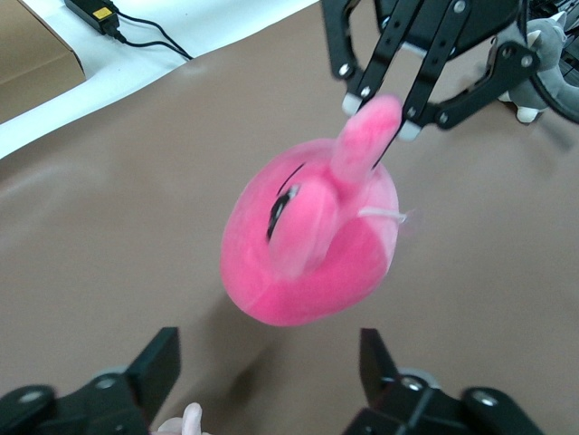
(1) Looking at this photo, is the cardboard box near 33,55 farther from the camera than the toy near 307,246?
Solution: yes
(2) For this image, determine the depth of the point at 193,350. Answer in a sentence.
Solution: The z-distance from the camera to the point at 193,350 is 50.3 centimetres.
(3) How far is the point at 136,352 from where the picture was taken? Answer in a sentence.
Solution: Measured from the camera, the point at 136,352 is 48.9 centimetres away.
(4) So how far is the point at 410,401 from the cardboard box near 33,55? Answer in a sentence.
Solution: Taking depth into account, the point at 410,401 and the cardboard box near 33,55 are 74.7 centimetres apart.
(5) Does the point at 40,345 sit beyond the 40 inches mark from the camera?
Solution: no
